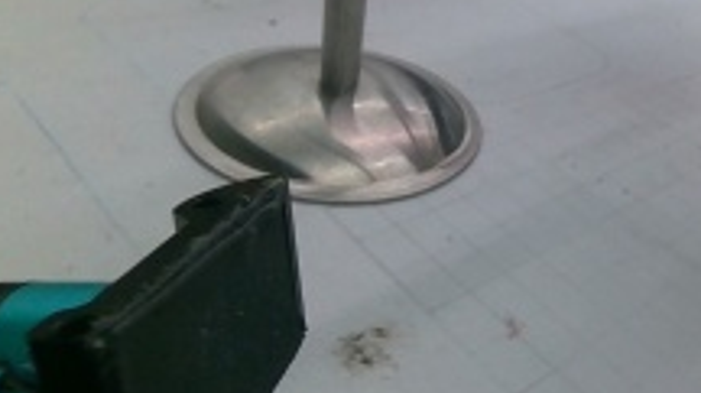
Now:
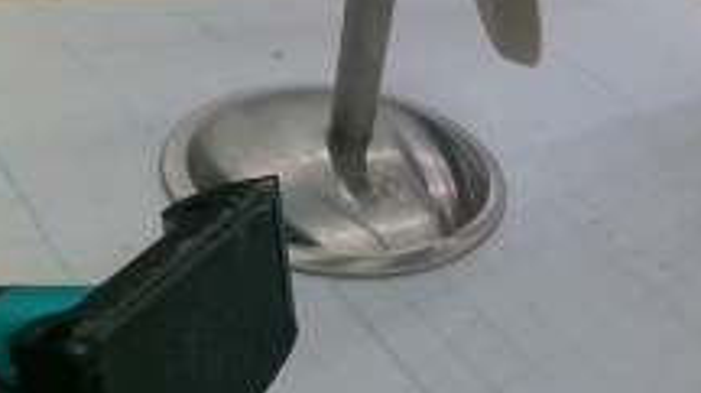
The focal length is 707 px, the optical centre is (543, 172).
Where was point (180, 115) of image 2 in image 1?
[187, 75]
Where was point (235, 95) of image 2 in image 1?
[235, 57]
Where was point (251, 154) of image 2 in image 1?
[251, 105]
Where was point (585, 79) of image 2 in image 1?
[559, 34]
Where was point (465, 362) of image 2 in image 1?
[443, 269]
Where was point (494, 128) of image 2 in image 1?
[472, 79]
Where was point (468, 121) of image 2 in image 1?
[448, 74]
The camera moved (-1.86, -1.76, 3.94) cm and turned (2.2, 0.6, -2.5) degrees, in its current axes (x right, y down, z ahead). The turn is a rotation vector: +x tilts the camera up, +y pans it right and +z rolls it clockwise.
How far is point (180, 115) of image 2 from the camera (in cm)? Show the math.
Same point in image 1: (187, 75)
Lens distortion: small
Corrected for the turn = (187, 75) rotated by (-2.2, -0.6, 2.5) degrees = (183, 87)
Parallax in y = 87 - 115 = -28 px
Pixels from centre = 87 - 172 = -85 px
Depth = (focal length × move down - pixels from centre × move ahead) / parallax = (707 × (-1.76) - (-85) × 3.94) / (-28) = (-1244.32 - (-334.9)) / (-28) = -909.42 / (-28) = 32.5 cm
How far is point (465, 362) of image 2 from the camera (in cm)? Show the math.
Same point in image 1: (443, 269)
Lens distortion: small
Corrected for the turn = (443, 269) rotated by (-2.2, -0.6, 2.5) degrees = (430, 292)
Parallax in y = 292 - 362 = -70 px
Pixels from centre = 292 - 172 = 120 px
Depth = (focal length × move down - pixels from centre × move ahead) / parallax = (707 × (-1.76) - 120 × 3.94) / (-70) = (-1244.32 - 472.8) / (-70) = -1717.12 / (-70) = 24.5 cm
